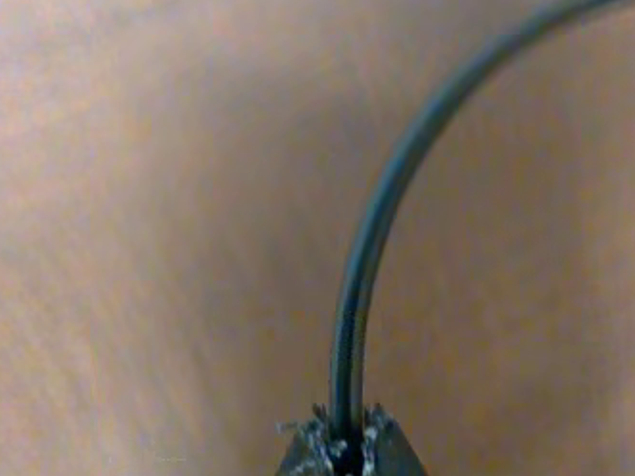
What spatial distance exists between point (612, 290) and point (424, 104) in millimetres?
51

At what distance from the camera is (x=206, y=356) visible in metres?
0.12

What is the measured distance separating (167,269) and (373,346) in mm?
45

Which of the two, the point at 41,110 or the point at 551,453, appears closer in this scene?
the point at 551,453

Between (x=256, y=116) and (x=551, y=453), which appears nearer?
(x=551, y=453)

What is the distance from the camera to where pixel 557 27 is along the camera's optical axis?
12.4 cm

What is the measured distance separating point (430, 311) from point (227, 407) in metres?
0.04

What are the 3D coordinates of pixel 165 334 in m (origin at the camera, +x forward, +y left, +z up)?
(0.126, 0.031, -0.020)

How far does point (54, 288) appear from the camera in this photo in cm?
13.2

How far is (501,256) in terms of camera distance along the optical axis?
11.8 cm

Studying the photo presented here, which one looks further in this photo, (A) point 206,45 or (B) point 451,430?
(A) point 206,45

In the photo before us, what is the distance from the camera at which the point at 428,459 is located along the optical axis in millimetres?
114

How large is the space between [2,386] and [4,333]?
0.01 m

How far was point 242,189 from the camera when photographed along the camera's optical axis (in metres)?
0.13

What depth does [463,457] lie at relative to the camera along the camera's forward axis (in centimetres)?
11.3

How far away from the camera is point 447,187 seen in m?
0.12

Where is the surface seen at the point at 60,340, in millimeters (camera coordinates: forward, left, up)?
(130, 53, -21)

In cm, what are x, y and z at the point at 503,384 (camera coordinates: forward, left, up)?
(11.4, -3.5, -2.7)

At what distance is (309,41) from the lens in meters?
0.13

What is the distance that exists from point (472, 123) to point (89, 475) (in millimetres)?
104

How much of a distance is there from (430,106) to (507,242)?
3.1 centimetres
